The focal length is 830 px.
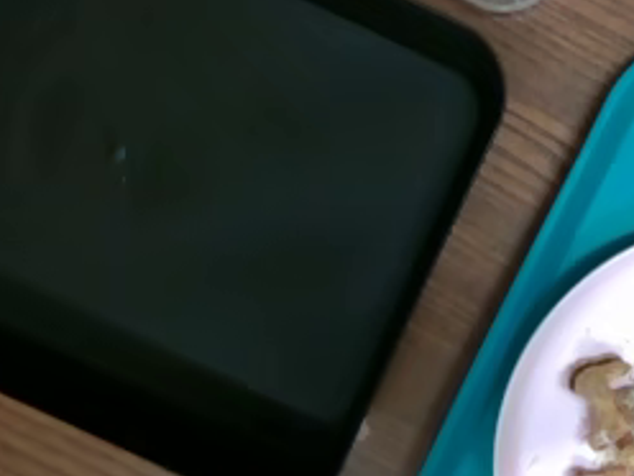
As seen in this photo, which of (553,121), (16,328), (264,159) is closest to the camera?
(553,121)

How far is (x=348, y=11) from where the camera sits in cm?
32.9

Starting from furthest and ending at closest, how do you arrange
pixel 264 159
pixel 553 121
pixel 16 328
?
pixel 16 328 → pixel 264 159 → pixel 553 121

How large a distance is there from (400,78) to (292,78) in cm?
4.1

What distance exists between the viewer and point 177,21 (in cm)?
34.5

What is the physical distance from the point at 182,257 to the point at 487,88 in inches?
5.35

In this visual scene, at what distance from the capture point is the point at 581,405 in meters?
0.304

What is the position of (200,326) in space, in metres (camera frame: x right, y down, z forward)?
(-0.044, 0.036, 0.345)

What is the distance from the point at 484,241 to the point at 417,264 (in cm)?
2.8

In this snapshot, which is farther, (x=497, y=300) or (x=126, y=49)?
(x=126, y=49)

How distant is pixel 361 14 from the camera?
0.328 metres

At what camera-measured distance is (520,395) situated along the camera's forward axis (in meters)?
0.304

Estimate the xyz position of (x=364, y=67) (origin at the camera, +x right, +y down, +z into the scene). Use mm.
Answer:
(20, -65, 329)

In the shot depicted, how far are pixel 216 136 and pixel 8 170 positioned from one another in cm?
8.4

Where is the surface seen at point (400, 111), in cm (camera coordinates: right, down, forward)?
(3.3, -4.8, 32.7)

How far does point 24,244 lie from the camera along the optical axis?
0.361m

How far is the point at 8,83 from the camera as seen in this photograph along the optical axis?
0.361 meters

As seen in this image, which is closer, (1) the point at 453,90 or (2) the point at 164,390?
(1) the point at 453,90

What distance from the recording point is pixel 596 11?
0.313 meters

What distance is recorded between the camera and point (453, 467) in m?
0.322

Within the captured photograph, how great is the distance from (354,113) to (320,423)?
0.122 metres

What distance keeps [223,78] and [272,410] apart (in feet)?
0.430
